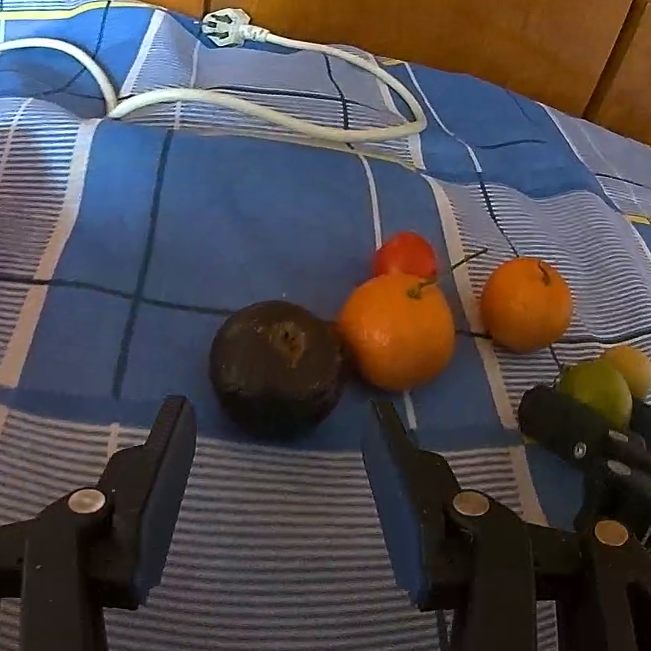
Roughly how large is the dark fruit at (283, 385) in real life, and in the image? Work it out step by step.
Real span ≈ 4.1 cm
Edges: (256, 303), (299, 433)
Apparent span = √((299 − 256)² + (433 − 303)²) = 137 px
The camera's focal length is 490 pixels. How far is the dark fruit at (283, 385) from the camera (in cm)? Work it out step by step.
Depth = focal length × real span / apparent span = 490 × 4.1 / 137 = 14.7 cm
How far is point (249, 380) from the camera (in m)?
0.13
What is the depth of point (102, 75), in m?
0.27
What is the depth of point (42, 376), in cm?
13.8
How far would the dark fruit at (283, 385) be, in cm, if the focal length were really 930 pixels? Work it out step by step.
Depth = focal length × real span / apparent span = 930 × 4.1 / 137 = 27.8 cm
